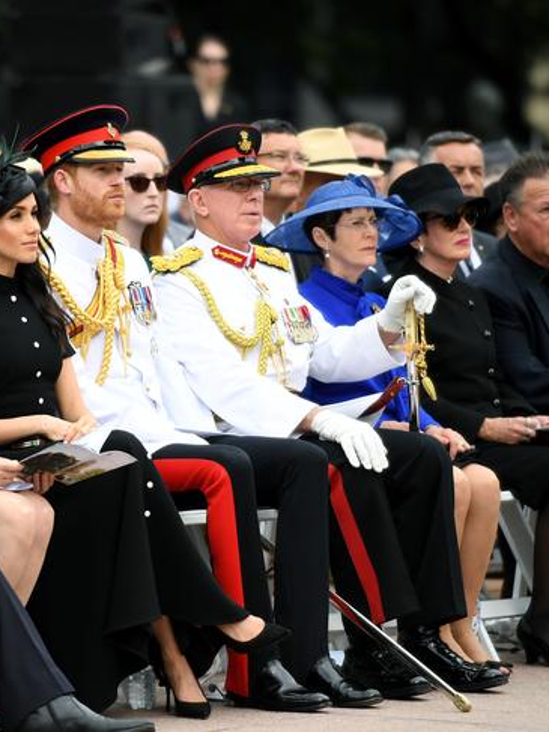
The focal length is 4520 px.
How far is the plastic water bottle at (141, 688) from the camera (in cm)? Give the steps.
Edge pixels: (146, 667), (146, 710)
True span ~ 14.8 cm
Apparent span = 710 - 667 = 43 px
Distance from the camera = focal length * true span / apparent span = 4520 * 14.8 / 43 = 1555.7 cm
